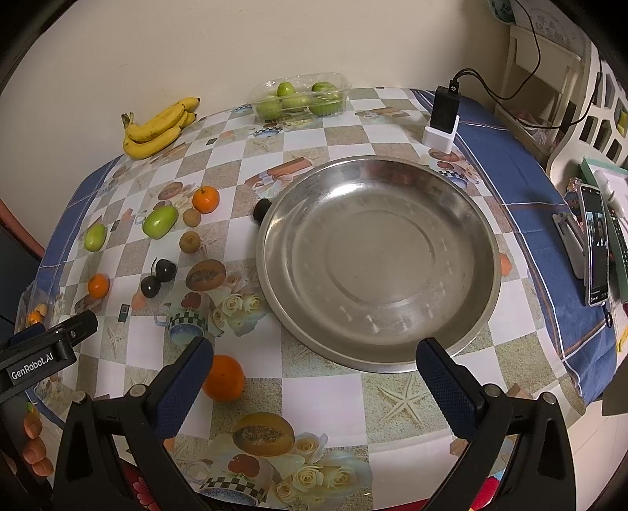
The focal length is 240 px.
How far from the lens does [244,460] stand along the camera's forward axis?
0.470 ft

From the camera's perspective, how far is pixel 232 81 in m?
0.411

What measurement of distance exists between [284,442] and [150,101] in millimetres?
735

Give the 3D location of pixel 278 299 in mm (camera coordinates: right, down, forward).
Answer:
(-28, 24, 195)

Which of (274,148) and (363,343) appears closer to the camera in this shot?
(363,343)

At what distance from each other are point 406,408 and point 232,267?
218 mm

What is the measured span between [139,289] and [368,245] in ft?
0.941

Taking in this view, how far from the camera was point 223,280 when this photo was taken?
244 mm

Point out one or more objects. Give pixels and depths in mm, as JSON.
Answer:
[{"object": "empty steel plate", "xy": [462, 220], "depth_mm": 223}, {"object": "charger", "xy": [443, 117], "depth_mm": 264}]

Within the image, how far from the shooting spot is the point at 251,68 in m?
0.388

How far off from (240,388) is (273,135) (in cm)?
37.7

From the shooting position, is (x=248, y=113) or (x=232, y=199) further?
(x=248, y=113)

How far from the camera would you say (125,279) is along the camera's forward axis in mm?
266

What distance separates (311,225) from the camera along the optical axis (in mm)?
258

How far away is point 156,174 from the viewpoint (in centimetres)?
37.3

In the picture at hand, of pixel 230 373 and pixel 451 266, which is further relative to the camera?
pixel 451 266

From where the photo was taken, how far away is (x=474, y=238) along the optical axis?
209 mm

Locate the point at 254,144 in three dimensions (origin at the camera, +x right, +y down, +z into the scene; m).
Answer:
(-0.097, -0.209, 0.354)
